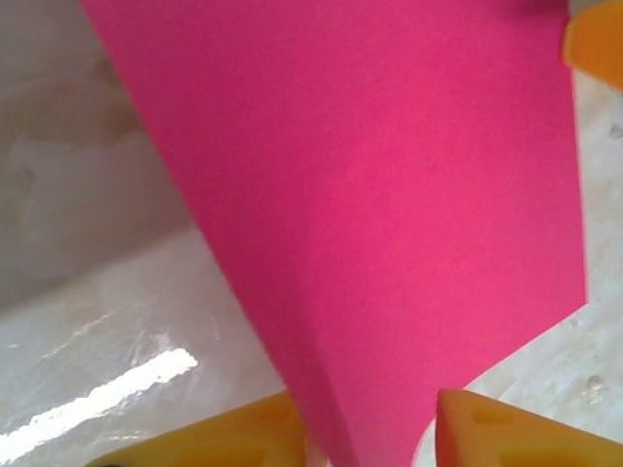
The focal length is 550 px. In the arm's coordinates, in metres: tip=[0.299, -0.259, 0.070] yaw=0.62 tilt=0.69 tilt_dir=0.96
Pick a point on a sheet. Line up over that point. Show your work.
Sheet: at (362, 113)
Going straight down, the gripper lands at: (246, 307)
Error right in the image ≈ 0.034 m
Error up in the image ≈ 0.047 m
Image right, in the arm's axes = (cos(yaw), sin(yaw)) = (cos(0.62), sin(0.62)) = (0.814, 0.581)
Image up, in the arm's axes = (-sin(yaw), cos(yaw)) = (-0.581, 0.814)
Move = error right * image right + error up * image up = 0.034 * (0.814, 0.581) + 0.047 * (-0.581, 0.814) = (0.000, 0.058) m
Goal = tip + move = (0.299, -0.259) + (0.000, 0.058) = (0.299, -0.201) m
Distance to move = sqrt(0.000^2 + 0.058^2) = 0.058 m
Lined up before the move (within 0.02 m)? 0.058 >= 0.02, so no
